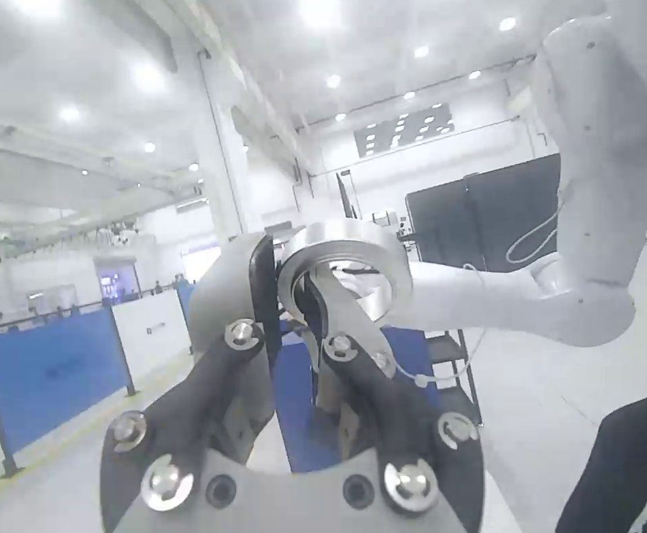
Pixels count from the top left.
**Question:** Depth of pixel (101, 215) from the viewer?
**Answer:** 203.4 in

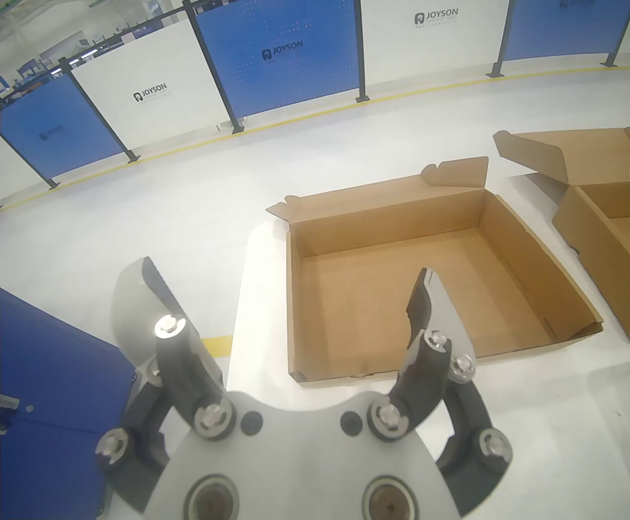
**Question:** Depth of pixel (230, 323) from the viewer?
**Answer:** 51.3 in

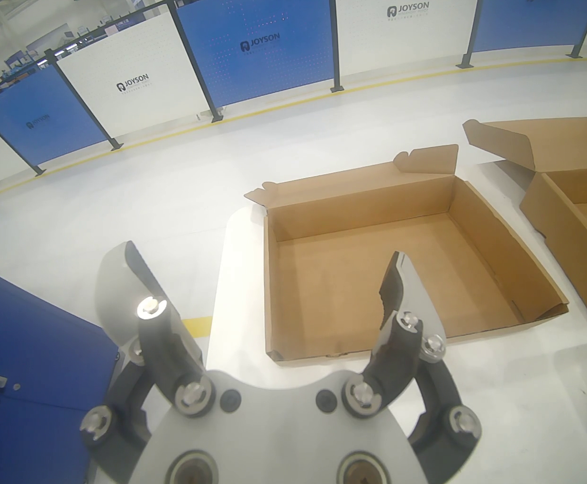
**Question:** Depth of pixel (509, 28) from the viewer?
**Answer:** 91.0 in

